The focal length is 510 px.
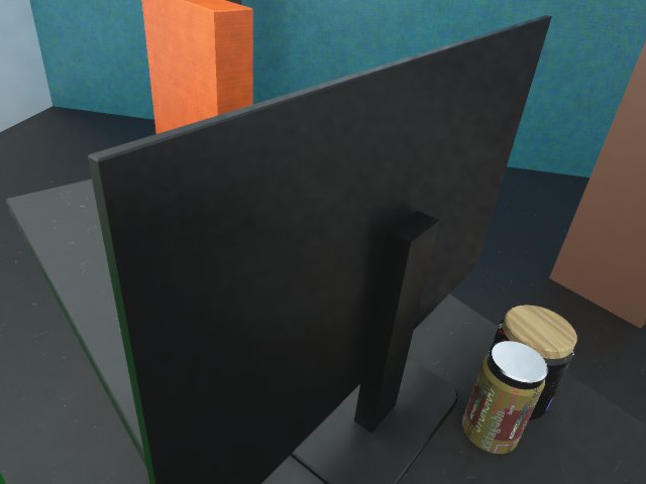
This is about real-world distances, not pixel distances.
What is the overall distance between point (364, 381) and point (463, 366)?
0.692 feet

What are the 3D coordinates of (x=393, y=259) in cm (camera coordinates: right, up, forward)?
(6.5, -1.6, 47.6)

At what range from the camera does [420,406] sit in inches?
25.26

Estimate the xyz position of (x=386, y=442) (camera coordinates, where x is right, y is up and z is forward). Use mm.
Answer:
(73, -233, 594)

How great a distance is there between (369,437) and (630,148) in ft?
6.149

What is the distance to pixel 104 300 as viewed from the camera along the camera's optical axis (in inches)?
30.25

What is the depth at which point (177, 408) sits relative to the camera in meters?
0.317

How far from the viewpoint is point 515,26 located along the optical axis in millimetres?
528

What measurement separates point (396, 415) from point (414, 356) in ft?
0.394

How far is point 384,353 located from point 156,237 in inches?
13.51

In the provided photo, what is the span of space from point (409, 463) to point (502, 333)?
18.9cm

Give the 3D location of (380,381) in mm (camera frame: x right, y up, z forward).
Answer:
(61, -152, 556)

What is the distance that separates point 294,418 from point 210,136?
31.3 centimetres

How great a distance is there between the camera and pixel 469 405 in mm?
608

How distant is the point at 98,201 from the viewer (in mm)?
218

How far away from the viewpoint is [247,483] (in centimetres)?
44.7

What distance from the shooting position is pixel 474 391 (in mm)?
595

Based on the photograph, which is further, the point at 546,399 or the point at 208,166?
the point at 546,399

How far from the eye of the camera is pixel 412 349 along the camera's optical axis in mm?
739
